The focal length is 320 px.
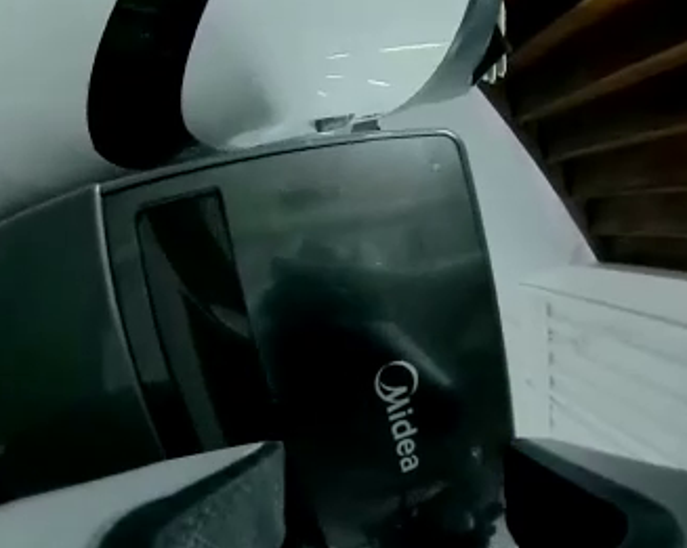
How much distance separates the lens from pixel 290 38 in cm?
26.8

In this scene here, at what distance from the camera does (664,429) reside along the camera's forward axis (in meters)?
1.267

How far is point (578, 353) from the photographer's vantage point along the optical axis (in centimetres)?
205.4

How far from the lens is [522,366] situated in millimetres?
2792

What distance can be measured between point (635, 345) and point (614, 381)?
36.9 cm

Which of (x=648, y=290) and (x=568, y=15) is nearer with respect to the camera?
(x=568, y=15)

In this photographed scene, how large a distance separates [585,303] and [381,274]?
7.270ft

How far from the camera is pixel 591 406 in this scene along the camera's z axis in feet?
6.380

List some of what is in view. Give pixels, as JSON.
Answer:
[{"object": "Midea logo", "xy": [385, 370]}]

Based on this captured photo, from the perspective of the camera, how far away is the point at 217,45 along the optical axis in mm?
249

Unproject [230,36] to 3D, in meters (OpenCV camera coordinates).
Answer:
(-0.107, -0.213, 0.247)

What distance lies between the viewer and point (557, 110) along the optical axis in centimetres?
121.6

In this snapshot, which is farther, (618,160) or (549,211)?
(549,211)

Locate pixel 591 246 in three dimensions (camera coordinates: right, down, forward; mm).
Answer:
(1508, -184, 1595)

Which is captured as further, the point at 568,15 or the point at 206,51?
the point at 568,15

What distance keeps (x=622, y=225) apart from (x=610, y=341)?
3.047 ft

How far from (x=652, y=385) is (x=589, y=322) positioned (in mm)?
650

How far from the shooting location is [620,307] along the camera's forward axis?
4.591 ft
